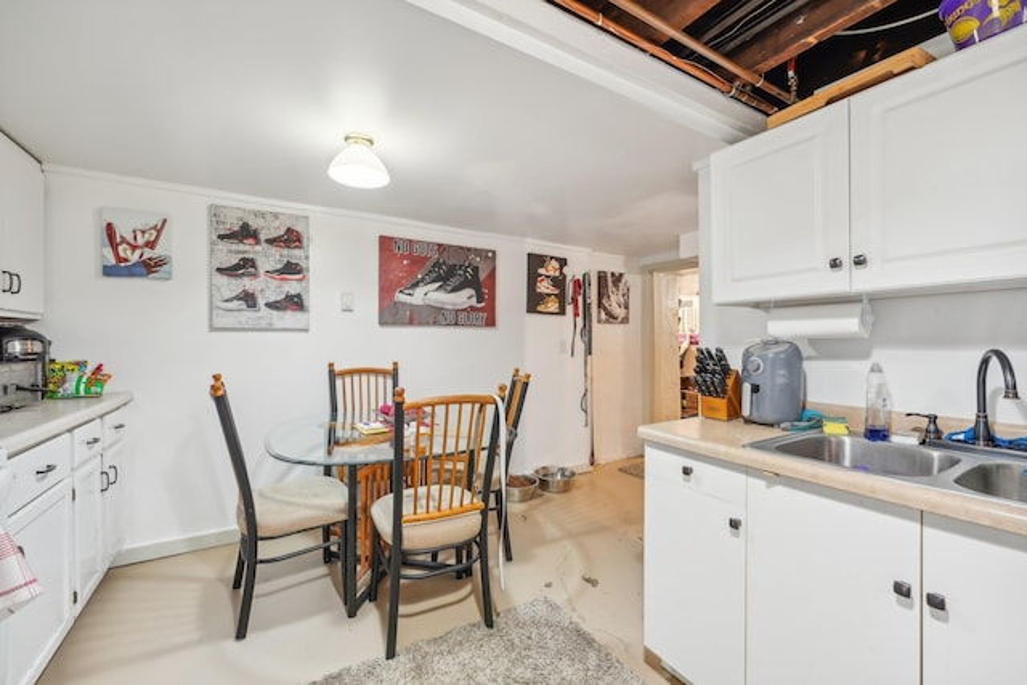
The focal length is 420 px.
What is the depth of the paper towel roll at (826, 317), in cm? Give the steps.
Edges: (766, 321), (873, 319)
True span ≈ 39.9 cm
Apparent span = √((873 − 766)² + (321 − 319)²) = 107 px
Depth = focal length × true span / apparent span = 420 × 39.9 / 107 = 156.6 cm
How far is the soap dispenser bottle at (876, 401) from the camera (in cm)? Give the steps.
Edges: (879, 363), (876, 441)
True span ≈ 28.4 cm
Apparent span = √((879 − 876)² + (441 − 363)²) = 78 px
Depth = focal length × true span / apparent span = 420 × 28.4 / 78 = 152.9 cm
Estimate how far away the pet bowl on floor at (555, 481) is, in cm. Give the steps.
Edges: (534, 473), (576, 476)
True span ≈ 35.3 cm
Apparent span = √((576 − 534)² + (476 − 473)²) = 42 px
Depth = focal length × true span / apparent span = 420 × 35.3 / 42 = 353.0 cm
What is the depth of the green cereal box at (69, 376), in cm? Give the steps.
Edges: (47, 370), (86, 370)
True span ≈ 20.2 cm
Apparent span = 86 − 47 = 39 px
Depth = focal length × true span / apparent span = 420 × 20.2 / 39 = 217.5 cm
